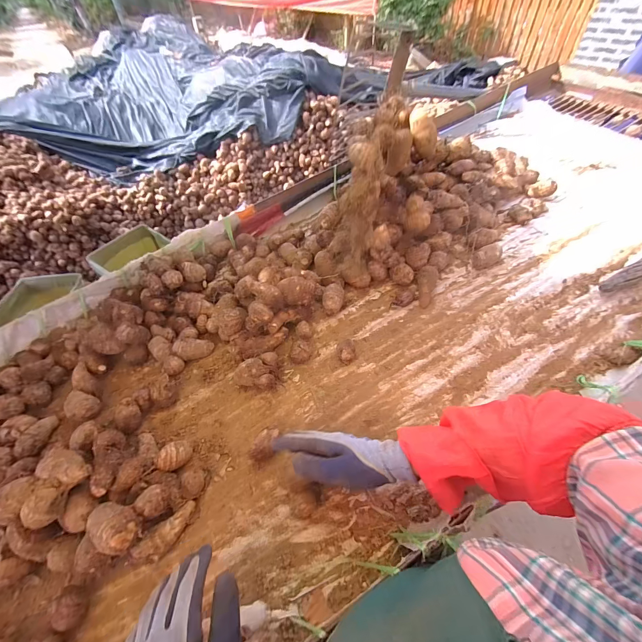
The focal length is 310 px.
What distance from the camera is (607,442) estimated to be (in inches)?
9.82

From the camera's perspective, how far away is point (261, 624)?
0.368 m

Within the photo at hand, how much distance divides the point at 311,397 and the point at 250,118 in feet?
6.891

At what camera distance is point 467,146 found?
2.432 ft

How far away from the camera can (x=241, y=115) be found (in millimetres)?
2010

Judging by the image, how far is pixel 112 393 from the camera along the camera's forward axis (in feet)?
2.126

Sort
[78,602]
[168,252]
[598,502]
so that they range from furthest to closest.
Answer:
[168,252] → [78,602] → [598,502]

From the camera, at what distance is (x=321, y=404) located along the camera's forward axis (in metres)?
0.535

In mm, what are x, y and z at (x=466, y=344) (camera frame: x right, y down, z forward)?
(267, 43, 565)

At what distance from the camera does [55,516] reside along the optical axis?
16.84 inches

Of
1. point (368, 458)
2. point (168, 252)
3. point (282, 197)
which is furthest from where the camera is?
point (282, 197)

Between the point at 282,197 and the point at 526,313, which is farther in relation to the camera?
the point at 282,197

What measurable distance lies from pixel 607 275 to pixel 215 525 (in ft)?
2.728

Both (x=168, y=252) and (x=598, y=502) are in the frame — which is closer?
(x=598, y=502)

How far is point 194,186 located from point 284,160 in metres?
0.629

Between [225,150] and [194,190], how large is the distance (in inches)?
13.53

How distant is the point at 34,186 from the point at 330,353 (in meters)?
2.358

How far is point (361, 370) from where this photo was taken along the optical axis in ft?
1.857

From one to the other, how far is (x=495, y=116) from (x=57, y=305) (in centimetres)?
142.6

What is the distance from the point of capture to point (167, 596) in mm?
290

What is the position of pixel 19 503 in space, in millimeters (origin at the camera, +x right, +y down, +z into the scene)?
(-421, 254, 429)

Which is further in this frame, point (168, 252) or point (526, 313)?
point (168, 252)

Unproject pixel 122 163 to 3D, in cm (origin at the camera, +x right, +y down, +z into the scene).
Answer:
(-143.9, -114.4, 223.2)
